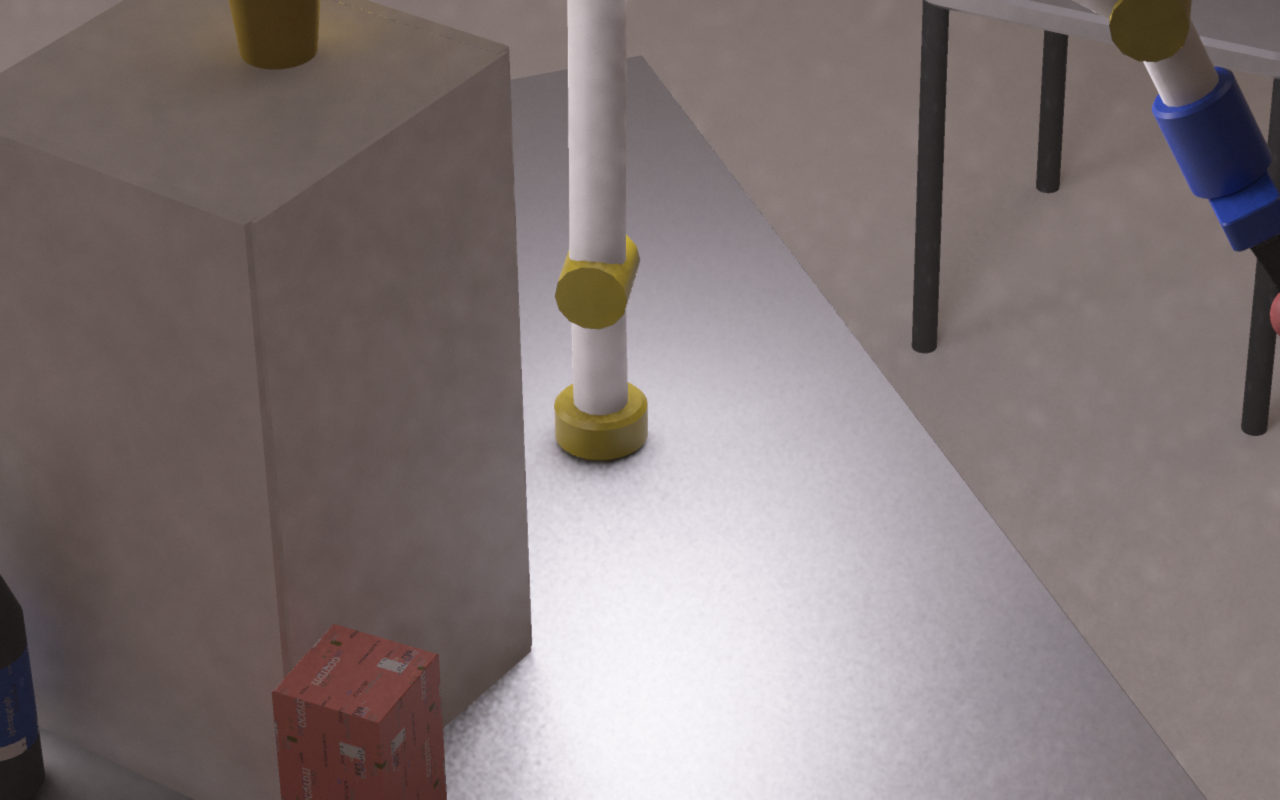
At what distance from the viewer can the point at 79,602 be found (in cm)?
244.4

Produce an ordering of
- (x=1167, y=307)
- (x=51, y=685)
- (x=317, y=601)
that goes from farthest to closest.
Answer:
(x=1167, y=307) > (x=51, y=685) > (x=317, y=601)

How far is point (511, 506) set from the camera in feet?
8.264

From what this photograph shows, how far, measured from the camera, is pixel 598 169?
8.758 ft

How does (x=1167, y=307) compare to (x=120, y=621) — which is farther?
(x=1167, y=307)

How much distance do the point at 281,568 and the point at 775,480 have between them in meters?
0.573

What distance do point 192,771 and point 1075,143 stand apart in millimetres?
2192

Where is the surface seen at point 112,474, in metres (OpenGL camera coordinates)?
(-0.339, -0.048, -2.355)

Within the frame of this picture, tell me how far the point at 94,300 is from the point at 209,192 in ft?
0.435

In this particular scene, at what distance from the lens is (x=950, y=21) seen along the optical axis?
4.676 m

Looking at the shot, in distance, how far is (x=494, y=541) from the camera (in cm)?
251.5

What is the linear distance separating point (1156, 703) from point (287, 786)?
142.5cm

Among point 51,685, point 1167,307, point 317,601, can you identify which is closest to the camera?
point 317,601

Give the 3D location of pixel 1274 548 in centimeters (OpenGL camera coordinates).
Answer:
(64.6, -15.1, -372.7)

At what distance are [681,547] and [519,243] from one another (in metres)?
0.452

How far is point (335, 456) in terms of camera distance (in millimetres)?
2316

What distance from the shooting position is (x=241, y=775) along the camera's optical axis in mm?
2431

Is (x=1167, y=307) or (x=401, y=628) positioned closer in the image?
(x=401, y=628)

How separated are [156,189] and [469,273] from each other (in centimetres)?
25.9

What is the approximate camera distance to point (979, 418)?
392.9cm

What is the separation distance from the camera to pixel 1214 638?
3.605 meters

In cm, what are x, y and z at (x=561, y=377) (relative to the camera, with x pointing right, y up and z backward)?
(-6.2, 1.8, -289.8)
